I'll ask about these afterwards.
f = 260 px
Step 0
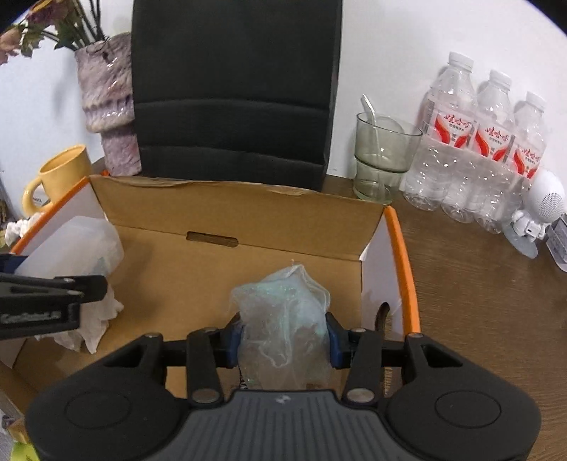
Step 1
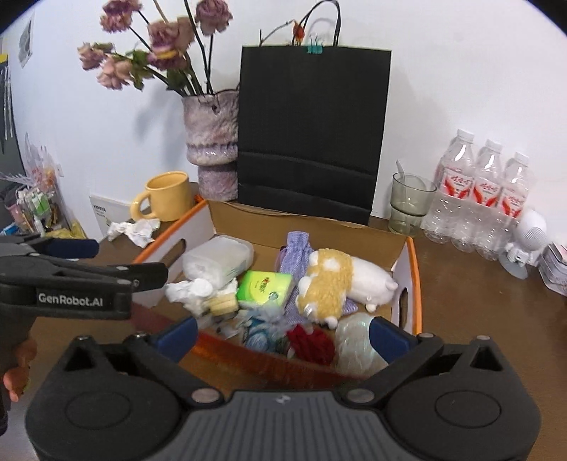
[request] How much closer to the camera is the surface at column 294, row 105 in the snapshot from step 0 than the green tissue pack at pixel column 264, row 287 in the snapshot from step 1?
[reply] 8.6 cm.
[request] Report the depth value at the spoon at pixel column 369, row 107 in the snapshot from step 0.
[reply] 30.8 cm.
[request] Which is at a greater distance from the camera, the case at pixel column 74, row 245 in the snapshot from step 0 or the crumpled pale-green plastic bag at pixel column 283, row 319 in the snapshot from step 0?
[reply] The case.
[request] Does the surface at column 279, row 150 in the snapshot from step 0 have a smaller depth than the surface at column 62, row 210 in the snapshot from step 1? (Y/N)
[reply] Y.
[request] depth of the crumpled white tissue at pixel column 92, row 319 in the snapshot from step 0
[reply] 16.8 cm.
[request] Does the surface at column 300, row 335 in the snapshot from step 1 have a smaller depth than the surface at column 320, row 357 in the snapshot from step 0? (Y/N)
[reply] N.
